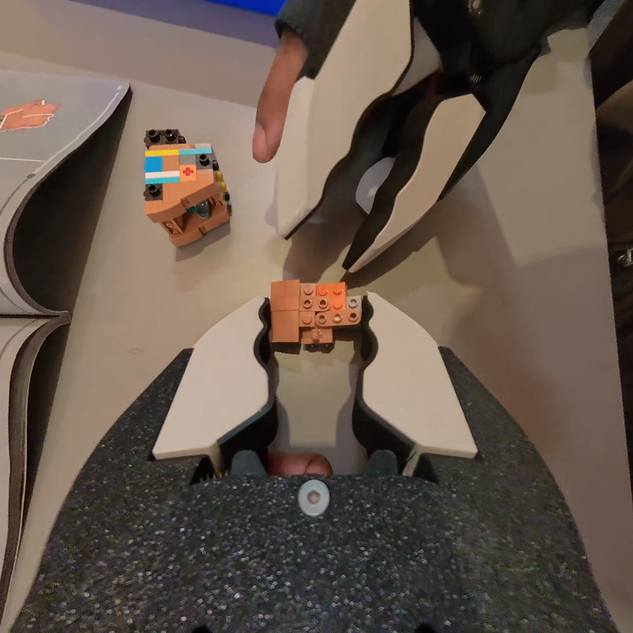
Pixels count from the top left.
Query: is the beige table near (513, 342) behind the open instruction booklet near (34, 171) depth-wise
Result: Yes.
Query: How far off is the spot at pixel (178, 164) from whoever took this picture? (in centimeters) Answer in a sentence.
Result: The z-distance from the camera to the spot at pixel (178, 164) is 13.2 centimeters.
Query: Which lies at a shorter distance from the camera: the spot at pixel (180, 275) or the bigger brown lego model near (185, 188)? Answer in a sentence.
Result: Depth-wise, of the spot at pixel (180, 275) and the bigger brown lego model near (185, 188), the nearer is the bigger brown lego model near (185, 188).
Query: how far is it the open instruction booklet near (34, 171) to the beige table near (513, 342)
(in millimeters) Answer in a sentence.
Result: Measured in 3D, the distance from the open instruction booklet near (34, 171) to the beige table near (513, 342) is 268 millimeters.
